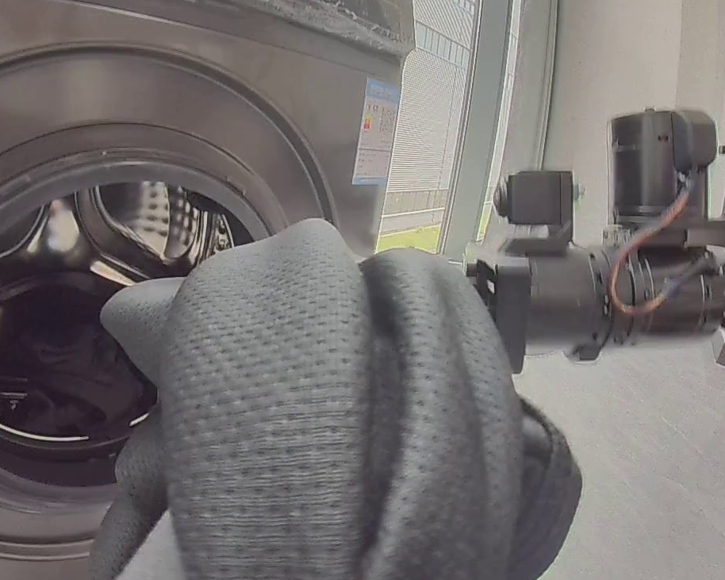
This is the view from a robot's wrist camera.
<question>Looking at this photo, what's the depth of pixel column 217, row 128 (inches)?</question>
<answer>11.0 inches from the camera.</answer>
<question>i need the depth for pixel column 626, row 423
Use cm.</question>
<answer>Around 118.8 centimeters.</answer>
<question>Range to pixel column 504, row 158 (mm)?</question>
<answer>The camera is 1979 millimeters from pixel column 504, row 158.</answer>
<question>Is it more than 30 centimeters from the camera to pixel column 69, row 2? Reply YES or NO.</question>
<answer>NO</answer>
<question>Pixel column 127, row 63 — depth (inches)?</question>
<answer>Pixel column 127, row 63 sits about 8.1 inches away.</answer>
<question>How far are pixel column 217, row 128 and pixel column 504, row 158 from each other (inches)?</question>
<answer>Straight line: 77.1 inches.</answer>
